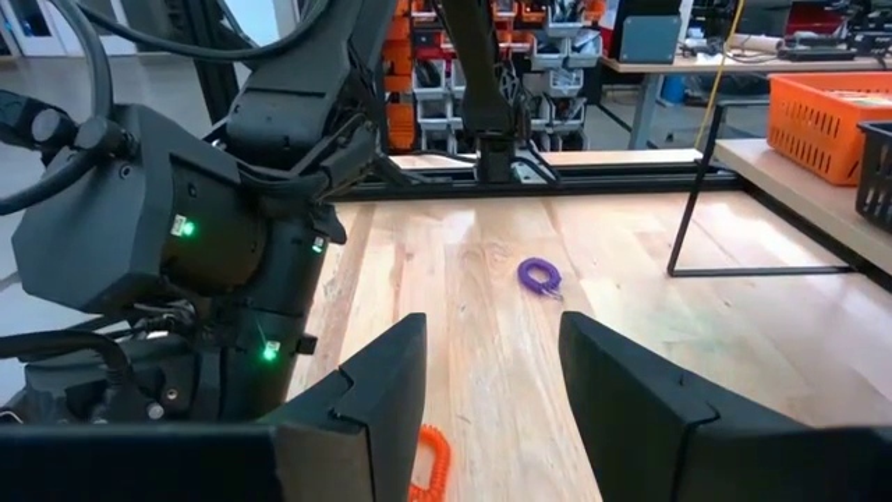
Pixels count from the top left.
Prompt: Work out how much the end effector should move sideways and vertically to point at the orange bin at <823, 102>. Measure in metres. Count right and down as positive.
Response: (0.244, -0.046)

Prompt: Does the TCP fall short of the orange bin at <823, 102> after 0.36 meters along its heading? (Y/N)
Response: N

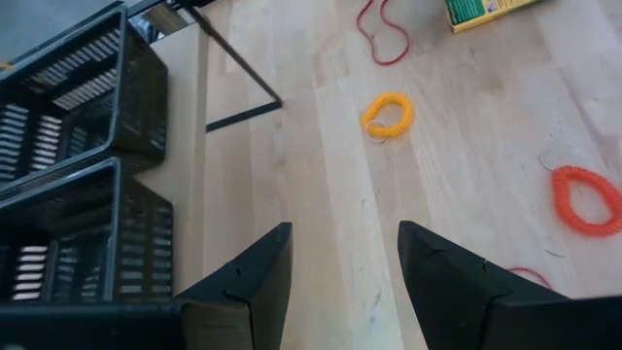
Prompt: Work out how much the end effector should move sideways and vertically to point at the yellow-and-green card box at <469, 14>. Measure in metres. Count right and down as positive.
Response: (0.152, -0.106)

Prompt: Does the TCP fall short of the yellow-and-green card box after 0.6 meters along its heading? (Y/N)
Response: N

